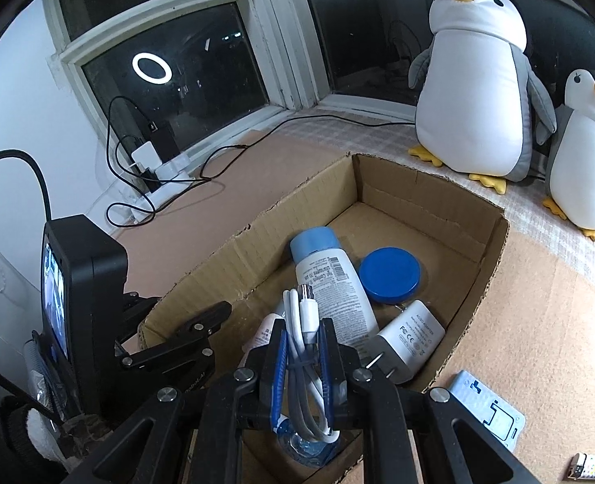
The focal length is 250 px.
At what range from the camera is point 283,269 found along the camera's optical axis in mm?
242

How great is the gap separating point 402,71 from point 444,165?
237mm

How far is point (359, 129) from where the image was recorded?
426 millimetres

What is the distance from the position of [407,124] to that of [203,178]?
38.8 centimetres

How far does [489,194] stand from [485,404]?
0.249 m

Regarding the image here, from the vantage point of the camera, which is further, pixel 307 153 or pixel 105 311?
pixel 307 153

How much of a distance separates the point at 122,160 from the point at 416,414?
515mm

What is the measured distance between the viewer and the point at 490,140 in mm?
214

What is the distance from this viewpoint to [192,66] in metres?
0.410

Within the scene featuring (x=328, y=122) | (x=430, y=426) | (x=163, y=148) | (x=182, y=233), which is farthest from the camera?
(x=328, y=122)

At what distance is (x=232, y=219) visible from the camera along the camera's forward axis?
323mm

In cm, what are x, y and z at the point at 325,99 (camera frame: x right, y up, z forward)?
(6.6, 35.1, 54.5)

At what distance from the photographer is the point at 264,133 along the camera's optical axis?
50.3 centimetres

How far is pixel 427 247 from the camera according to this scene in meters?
0.215

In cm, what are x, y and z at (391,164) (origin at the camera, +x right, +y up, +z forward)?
(8.8, 7.4, 21.9)

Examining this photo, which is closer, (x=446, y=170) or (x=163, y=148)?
(x=446, y=170)

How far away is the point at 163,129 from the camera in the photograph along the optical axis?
38.6cm

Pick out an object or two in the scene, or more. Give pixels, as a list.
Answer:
- bundled white charger cable (301, 345)
